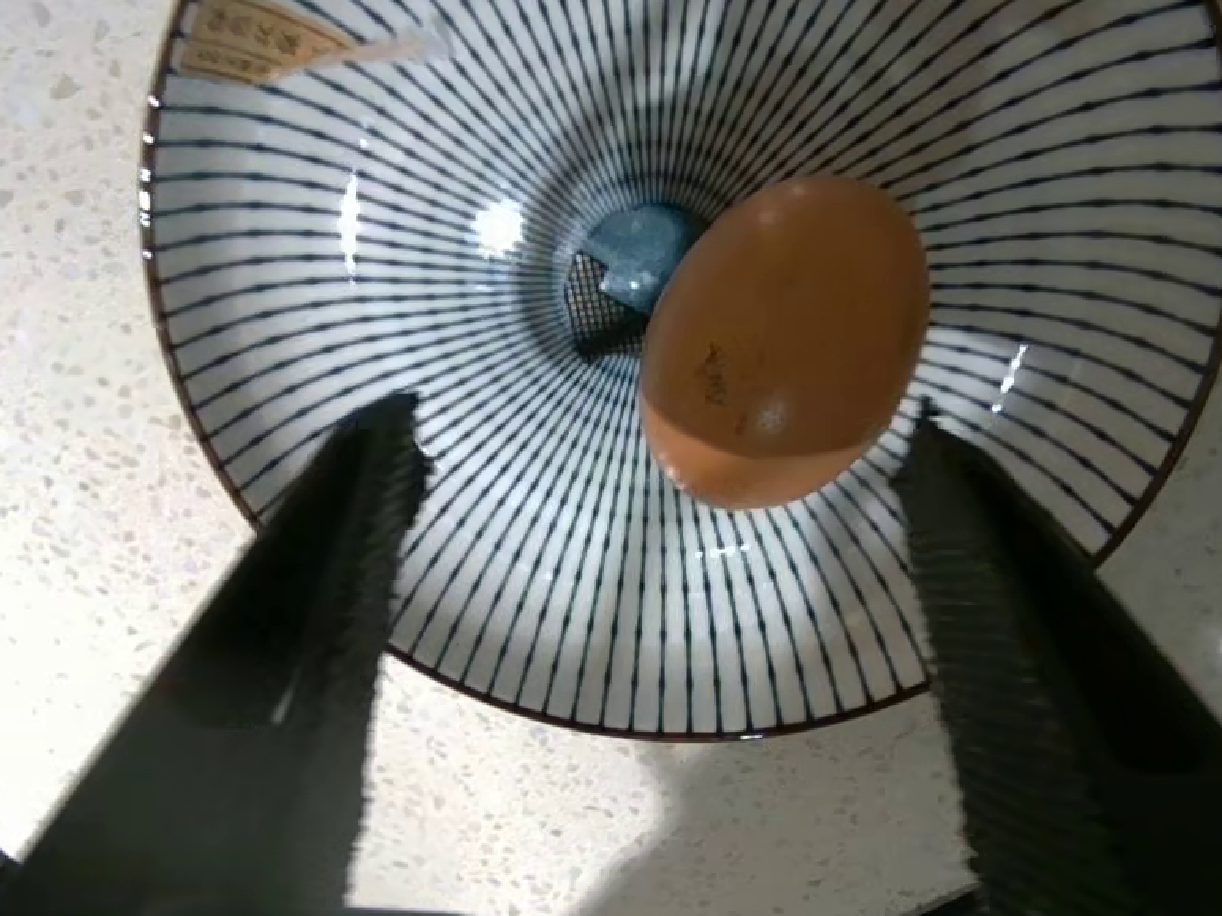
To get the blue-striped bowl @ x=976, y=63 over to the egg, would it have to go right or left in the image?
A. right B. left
B
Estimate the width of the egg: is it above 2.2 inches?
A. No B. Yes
A
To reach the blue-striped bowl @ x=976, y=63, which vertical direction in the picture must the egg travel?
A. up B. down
A
